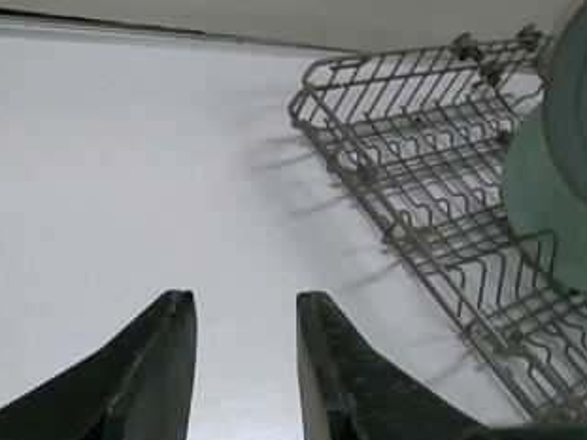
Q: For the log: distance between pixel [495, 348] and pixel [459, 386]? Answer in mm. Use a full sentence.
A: Measured point to point, pixel [495, 348] and pixel [459, 386] are 61 mm apart.
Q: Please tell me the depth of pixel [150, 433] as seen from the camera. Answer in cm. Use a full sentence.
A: Pixel [150, 433] has a depth from the camera of 9.6 cm.
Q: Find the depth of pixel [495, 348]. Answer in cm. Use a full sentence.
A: The range from the camera to pixel [495, 348] is 64.5 cm.
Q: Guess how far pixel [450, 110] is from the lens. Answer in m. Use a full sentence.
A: The camera is separated from pixel [450, 110] by 0.871 m.
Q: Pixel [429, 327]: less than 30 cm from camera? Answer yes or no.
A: no
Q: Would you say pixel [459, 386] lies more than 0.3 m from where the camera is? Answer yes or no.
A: yes
